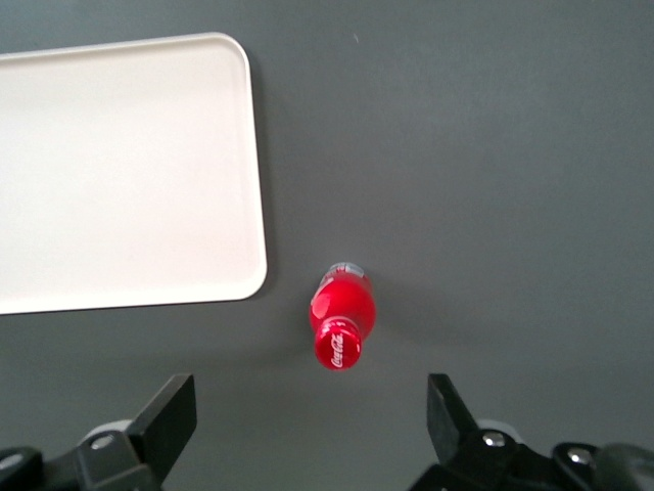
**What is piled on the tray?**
Nothing; the visible part is empty.

**From this vantage point, how far off is the bottle @ 342,324?**
Depth: 9.3 inches.

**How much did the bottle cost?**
Can't tell from the photo.

**Is the bare tray @ 123,174 more than 40 inches from where the picture was taken? Return a boolean.**
false

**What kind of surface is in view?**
It is a plain, dark grey flat surface.

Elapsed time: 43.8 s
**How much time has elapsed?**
The elapsed time is 43.8 seconds.

**is the spot at pixel 580,397 closer than 11 inches to the camera
Return a boolean.**
false

